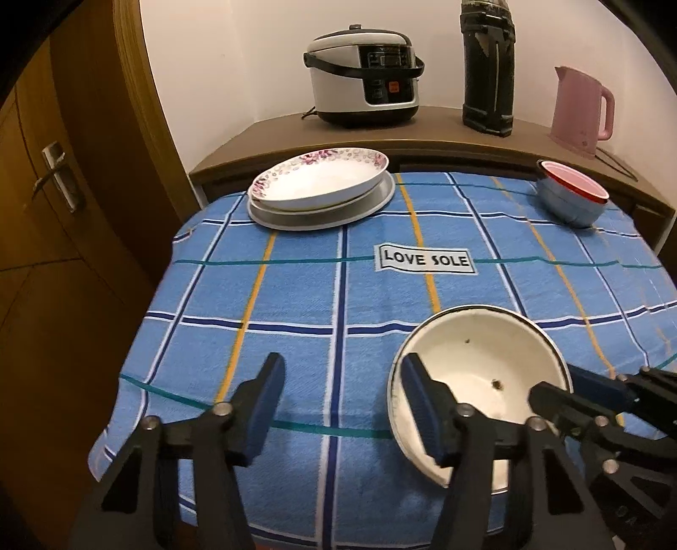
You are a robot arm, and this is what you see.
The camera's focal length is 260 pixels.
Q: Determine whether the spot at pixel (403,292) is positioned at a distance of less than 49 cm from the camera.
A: Yes
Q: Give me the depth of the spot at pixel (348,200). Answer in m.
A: 0.257
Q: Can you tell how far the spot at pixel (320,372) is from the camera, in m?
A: 0.172
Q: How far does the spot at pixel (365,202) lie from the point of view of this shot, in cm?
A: 28.0
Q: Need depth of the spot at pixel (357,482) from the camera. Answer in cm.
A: 12.0
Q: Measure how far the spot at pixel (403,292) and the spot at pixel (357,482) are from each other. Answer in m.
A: 0.148
